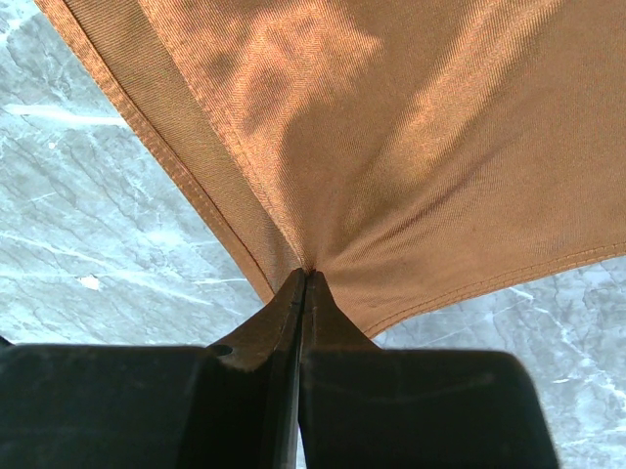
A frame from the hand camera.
Checking: how far is the surface at (555, 342) from my camera right now? Tell me briefly. -> Close to 8.1 inches.
the surface at (62, 106) further than 3 inches from cam
(Y/N) -> Y
Need depth of the surface at (405, 335) from the camera. Tell me briefly. -> Estimated at 7.9 inches.
what depth is the surface at (577, 156) at
Tell me briefly. -> About 5.3 inches.
Under 2 inches from the camera, the surface at (351, 57)? (Y/N) -> N
For this image, determine the depth of the surface at (259, 155). Tell me briefly. -> Around 5.2 inches.
Camera distance of the surface at (353, 81)? Tell me briefly. -> About 4.8 inches.
